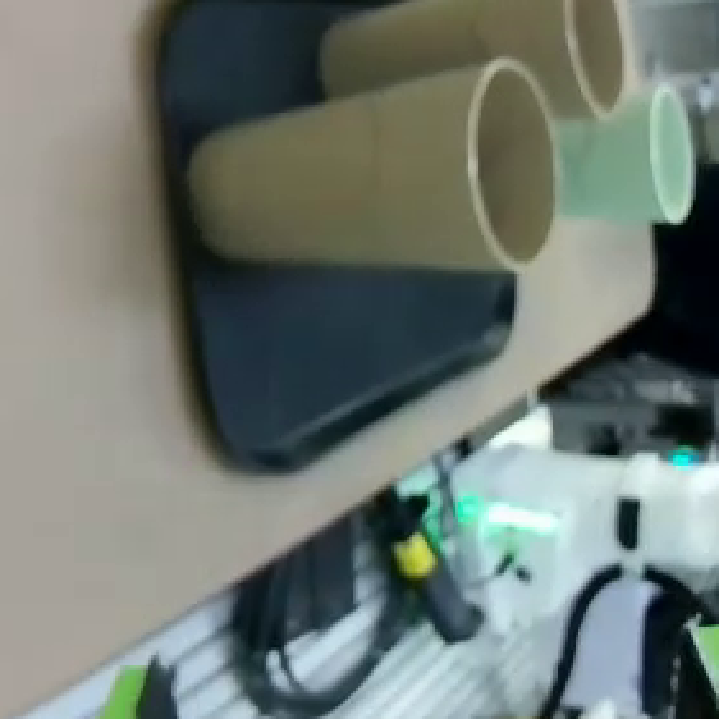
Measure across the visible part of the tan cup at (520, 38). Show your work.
Real size ≈ 16.9 cm
Edges: (326, 38), (625, 38)
Size in pixels = 625 − 326 = 299 px
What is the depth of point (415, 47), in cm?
47.9
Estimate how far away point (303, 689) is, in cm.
73.5
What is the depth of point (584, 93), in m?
0.44
